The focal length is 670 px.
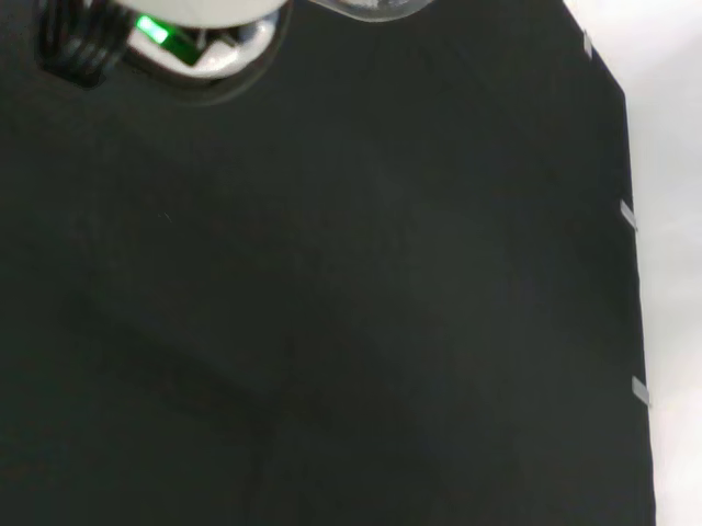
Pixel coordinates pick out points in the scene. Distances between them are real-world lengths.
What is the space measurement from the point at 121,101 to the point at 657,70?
890 millimetres

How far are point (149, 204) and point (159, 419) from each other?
4.25 inches

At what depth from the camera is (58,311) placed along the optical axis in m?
0.293

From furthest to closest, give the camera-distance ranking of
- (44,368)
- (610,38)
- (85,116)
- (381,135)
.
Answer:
(610,38) > (381,135) > (85,116) > (44,368)

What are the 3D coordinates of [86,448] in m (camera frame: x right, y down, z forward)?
(-0.113, 0.078, 0.286)

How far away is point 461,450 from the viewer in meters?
0.481

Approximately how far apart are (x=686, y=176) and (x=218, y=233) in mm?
716

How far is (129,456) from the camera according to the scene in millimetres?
299

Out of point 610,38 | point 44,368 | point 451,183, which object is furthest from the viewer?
point 610,38

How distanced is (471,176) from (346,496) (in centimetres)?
32.5

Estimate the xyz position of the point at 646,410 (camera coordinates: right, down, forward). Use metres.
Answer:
(0.325, 0.163, 0.753)

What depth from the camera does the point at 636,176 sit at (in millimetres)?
926

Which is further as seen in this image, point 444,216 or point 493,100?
point 493,100

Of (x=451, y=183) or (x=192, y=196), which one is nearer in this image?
(x=192, y=196)

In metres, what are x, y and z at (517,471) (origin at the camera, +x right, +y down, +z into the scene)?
(0.127, 0.163, 0.526)

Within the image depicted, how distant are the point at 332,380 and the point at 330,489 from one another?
6.2cm

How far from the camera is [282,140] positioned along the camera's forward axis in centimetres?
43.1

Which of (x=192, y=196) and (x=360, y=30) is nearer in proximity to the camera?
(x=192, y=196)

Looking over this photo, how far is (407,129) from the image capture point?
54.7 cm

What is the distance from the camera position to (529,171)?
70.2 centimetres

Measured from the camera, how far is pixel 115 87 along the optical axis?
347 millimetres

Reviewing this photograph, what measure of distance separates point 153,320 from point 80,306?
0.036m

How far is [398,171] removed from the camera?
1.709 ft
